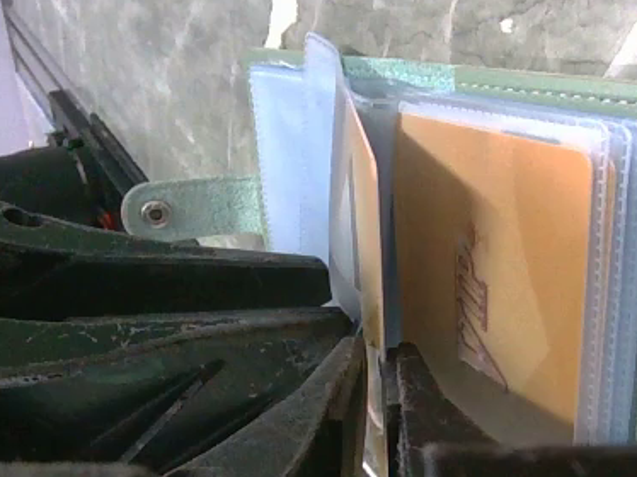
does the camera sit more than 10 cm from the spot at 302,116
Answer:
Yes.
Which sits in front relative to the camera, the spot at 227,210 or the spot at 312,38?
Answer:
The spot at 312,38.
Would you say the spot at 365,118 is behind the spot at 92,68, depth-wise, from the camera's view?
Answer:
No.
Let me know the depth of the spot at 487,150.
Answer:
Approx. 11.5 cm.
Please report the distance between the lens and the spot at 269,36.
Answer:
Approx. 20.6 cm.
